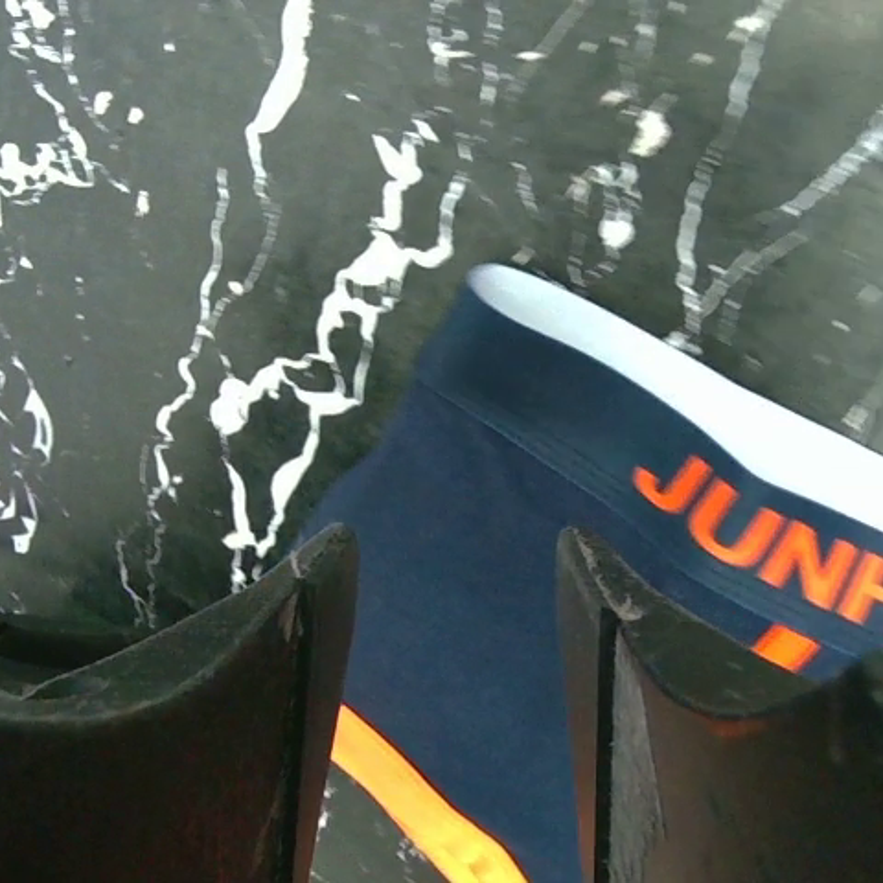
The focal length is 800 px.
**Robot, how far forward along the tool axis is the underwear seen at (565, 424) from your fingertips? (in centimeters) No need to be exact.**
5

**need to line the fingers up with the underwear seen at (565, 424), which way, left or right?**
right

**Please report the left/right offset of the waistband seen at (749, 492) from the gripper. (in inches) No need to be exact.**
right by 3

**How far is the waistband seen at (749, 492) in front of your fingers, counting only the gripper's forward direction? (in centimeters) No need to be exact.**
3

